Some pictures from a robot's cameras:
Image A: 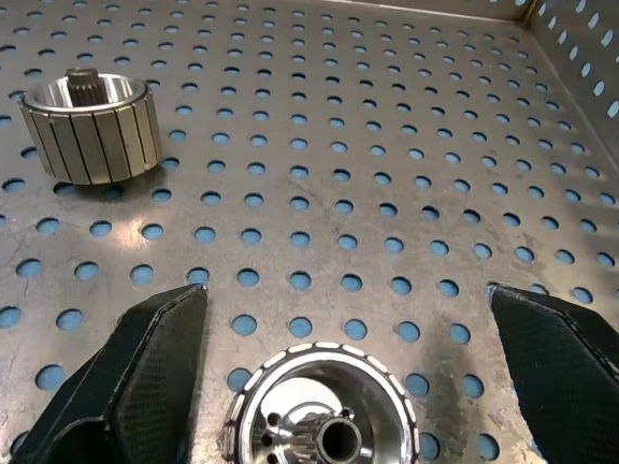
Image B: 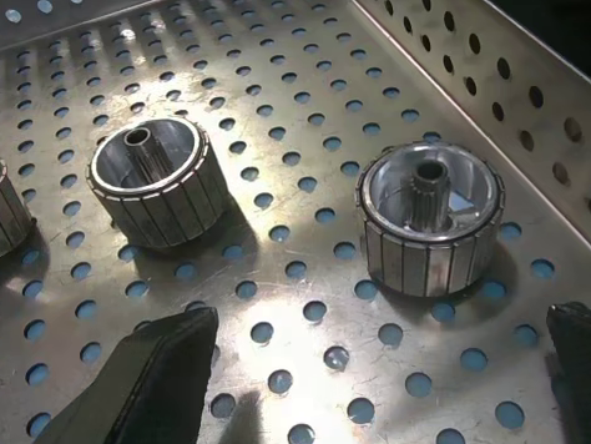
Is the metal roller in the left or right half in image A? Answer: Left
